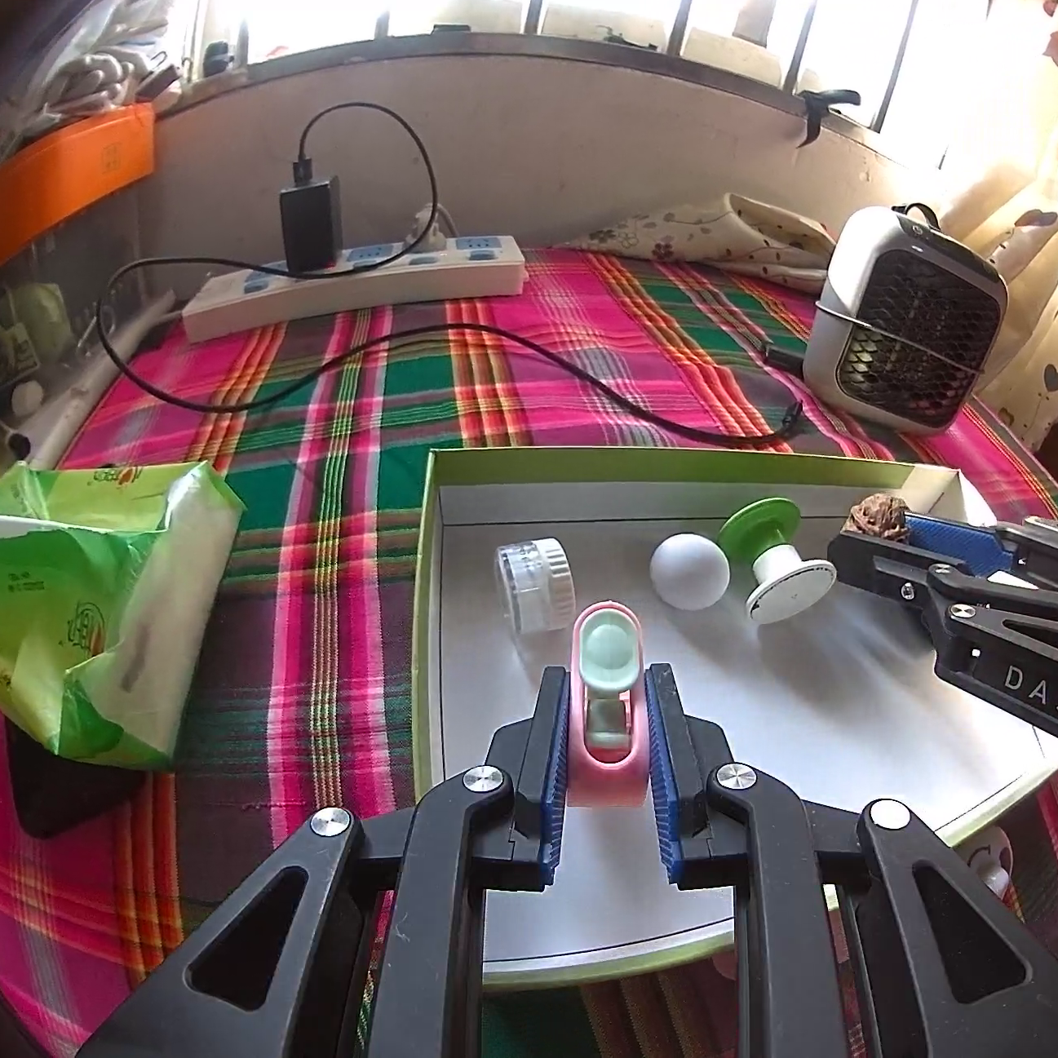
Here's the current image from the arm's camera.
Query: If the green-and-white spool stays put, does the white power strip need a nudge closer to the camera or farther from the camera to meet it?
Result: Closer
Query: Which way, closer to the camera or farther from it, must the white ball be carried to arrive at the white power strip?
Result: Farther
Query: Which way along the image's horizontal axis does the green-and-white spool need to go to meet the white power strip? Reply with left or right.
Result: Left
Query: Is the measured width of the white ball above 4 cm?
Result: No
